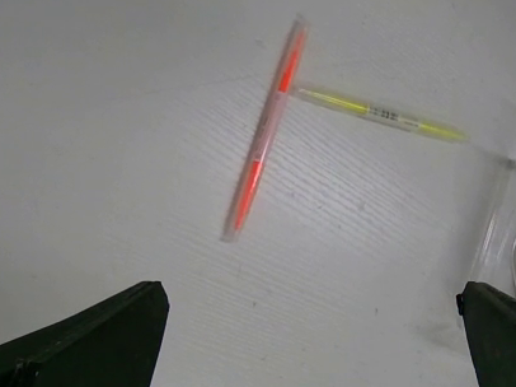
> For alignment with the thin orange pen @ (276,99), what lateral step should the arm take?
left by 31 mm
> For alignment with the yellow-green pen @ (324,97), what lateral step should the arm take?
right by 1 mm
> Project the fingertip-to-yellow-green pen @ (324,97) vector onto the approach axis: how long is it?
211 mm
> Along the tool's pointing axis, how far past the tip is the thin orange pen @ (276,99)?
197 mm
